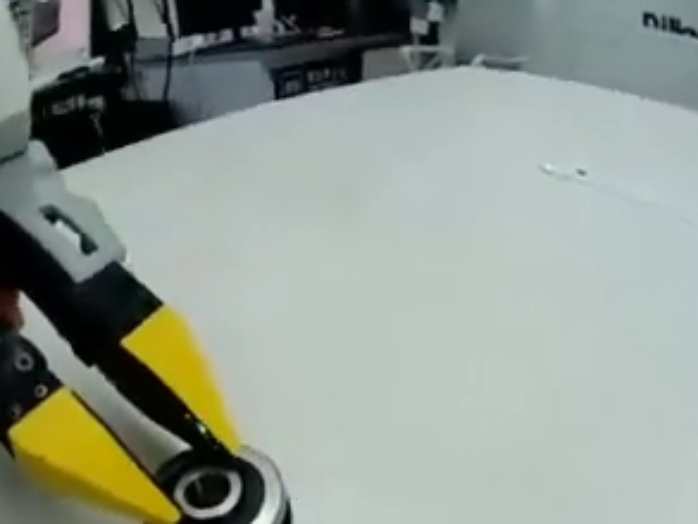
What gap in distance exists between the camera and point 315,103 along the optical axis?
69.3cm

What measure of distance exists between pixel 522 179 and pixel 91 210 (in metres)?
0.32

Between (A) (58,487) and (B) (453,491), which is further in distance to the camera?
(B) (453,491)

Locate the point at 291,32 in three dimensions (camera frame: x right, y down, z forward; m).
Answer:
(-0.247, -1.213, 2.452)

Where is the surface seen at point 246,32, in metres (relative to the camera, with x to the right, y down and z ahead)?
(-0.508, -1.294, 2.570)

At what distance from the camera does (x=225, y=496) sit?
121 millimetres

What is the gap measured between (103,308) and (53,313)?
0.98 inches

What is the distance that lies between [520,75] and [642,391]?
2.887 feet

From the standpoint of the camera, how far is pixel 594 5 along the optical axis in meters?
1.96

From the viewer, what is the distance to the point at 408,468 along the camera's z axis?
151 mm

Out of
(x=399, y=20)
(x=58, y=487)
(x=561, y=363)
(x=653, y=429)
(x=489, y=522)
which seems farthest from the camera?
(x=399, y=20)

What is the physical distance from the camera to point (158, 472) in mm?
128

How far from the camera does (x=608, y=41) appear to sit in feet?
6.56

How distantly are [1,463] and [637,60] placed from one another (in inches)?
102.35

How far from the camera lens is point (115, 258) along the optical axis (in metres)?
0.14

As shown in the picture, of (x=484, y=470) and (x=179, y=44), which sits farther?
(x=179, y=44)

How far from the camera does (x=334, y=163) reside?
0.43m

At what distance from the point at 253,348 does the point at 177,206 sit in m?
0.20

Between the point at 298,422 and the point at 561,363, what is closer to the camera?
the point at 298,422

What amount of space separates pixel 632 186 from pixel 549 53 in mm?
2033

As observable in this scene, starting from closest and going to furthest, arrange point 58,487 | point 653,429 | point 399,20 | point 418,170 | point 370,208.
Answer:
point 58,487 → point 653,429 → point 370,208 → point 418,170 → point 399,20

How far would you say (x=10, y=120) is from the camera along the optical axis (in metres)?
0.13

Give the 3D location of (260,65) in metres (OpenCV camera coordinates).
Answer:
(-0.342, -0.850, 2.030)
